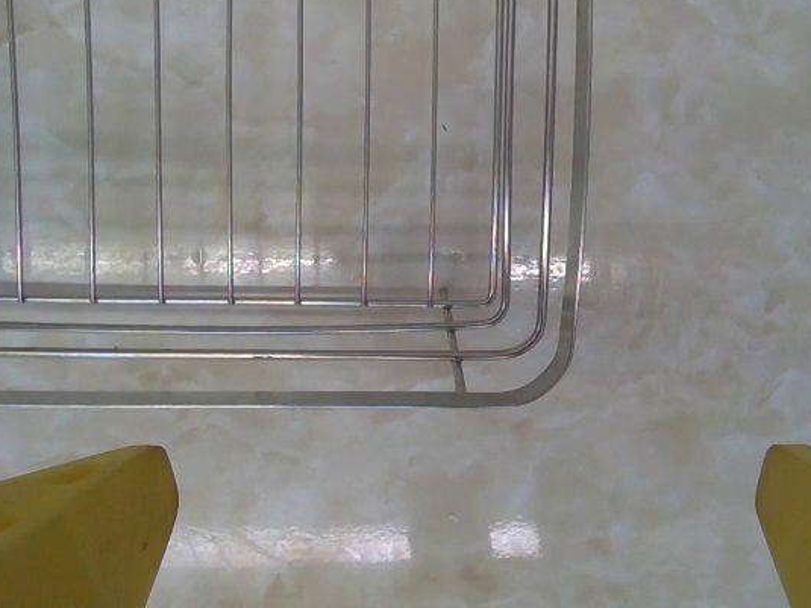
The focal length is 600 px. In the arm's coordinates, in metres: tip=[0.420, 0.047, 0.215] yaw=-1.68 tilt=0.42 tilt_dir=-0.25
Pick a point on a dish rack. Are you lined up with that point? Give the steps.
Dish rack: at (188, 235)
Where the gripper would land: (438, 307)
Offset right in the picture ≈ -0.120 m
Offset up in the picture ≈ 0.037 m
Picture right, in the arm's axes = (cos(yaw), sin(yaw)) = (cos(-1.68), sin(-1.68)) = (-0.109, -0.994)
Picture up, in the arm's axes = (-sin(yaw), cos(yaw)) = (0.994, -0.109)
Move = offset right · picture right + offset up · picture up = -0.120 · (-0.109, -0.994) + 0.037 · (0.994, -0.109) = (0.050, 0.115) m
Goal = tip + move = (0.420, 0.047) + (0.050, 0.115) = (0.470, 0.162) m
Length of the move = √(0.050² + 0.115²) = 0.125 m
Lined up (within 0.02 m)? 0.125 ≥ 0.02, so no
